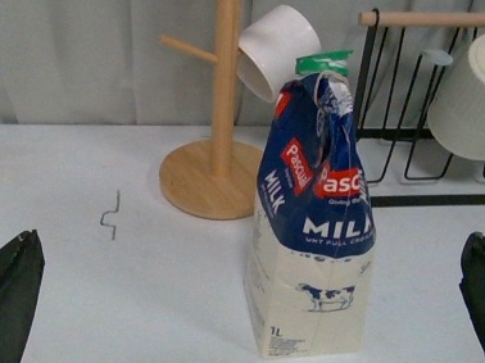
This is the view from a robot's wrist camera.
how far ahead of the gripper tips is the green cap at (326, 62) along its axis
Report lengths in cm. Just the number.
19.9

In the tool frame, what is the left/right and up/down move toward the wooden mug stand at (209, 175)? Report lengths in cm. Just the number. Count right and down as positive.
0.5, 23.6

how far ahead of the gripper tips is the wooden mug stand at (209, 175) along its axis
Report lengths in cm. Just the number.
35.6

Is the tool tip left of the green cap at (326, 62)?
yes

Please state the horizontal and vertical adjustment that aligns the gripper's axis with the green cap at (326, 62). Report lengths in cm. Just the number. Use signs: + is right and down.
6.6, 4.6

